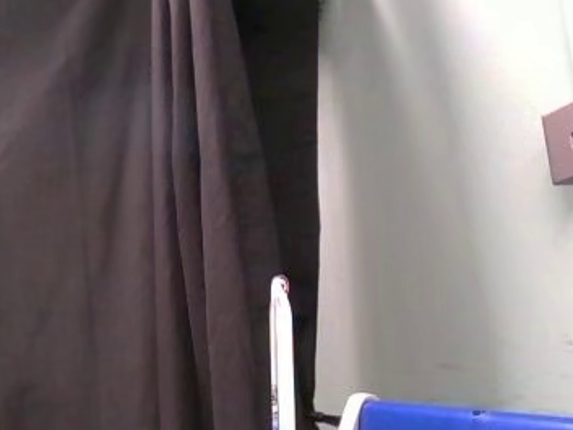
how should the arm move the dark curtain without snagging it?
Pinch a fold and slide it slowly sideways
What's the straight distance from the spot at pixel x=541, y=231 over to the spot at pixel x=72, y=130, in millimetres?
811 mm
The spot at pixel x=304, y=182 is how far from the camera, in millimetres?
1242 mm
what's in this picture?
A dark draped curtain fills the left side, a pale wall is on the right with a brownish box-like object at its edge, and a narrow white upright piece and a blue item with a white end show at the bottom.
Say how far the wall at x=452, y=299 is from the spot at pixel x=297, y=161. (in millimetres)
410 mm
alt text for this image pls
A dark curtain hanging beside a pale wall, with a blue object at the bottom edge.
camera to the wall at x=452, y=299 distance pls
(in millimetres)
1007 mm
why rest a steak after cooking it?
So the juices redistribute
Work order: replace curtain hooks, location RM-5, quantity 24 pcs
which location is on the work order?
The work order location is RM-5.
